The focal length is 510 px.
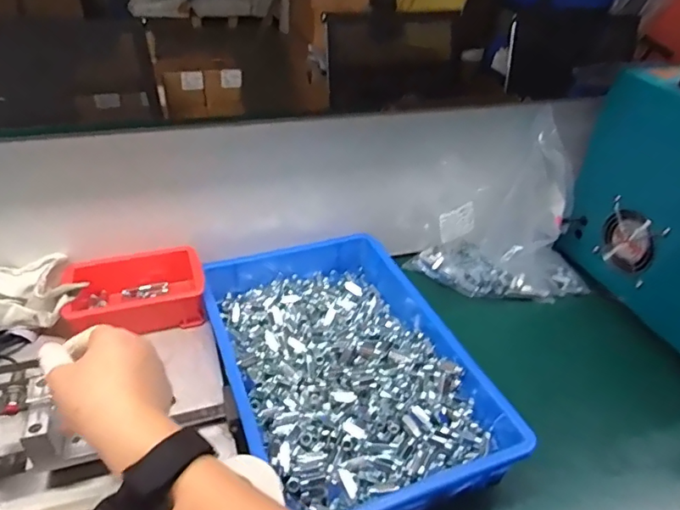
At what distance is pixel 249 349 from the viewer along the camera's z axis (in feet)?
1.84

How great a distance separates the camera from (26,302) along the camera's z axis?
0.58m

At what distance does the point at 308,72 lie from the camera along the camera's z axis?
2.29 meters

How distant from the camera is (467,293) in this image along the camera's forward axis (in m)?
0.72

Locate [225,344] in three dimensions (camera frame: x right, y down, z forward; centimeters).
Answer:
(-12.4, 9.7, 54.6)

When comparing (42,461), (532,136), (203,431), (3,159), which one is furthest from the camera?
(532,136)

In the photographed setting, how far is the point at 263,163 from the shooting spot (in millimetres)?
647

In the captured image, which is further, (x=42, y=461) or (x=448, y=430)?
(x=448, y=430)

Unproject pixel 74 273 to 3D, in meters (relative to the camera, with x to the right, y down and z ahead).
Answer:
(-0.312, 0.022, 0.595)

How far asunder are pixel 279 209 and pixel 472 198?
0.27 metres

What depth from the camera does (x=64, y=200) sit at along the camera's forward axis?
599mm

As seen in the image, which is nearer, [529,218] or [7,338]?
[7,338]

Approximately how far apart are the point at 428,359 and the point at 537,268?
28.0 centimetres

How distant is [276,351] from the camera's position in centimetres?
56.3

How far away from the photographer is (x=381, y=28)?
2.40m

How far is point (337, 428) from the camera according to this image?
0.49 meters

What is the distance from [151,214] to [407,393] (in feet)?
1.27

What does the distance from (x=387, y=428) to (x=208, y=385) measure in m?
0.19

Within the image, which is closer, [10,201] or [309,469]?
[309,469]

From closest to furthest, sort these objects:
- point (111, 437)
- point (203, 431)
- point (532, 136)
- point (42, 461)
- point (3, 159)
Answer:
point (111, 437), point (42, 461), point (203, 431), point (3, 159), point (532, 136)

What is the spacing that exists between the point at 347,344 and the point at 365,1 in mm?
2008

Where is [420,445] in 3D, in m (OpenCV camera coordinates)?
(0.076, 0.181, 0.482)

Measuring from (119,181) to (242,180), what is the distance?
146 millimetres
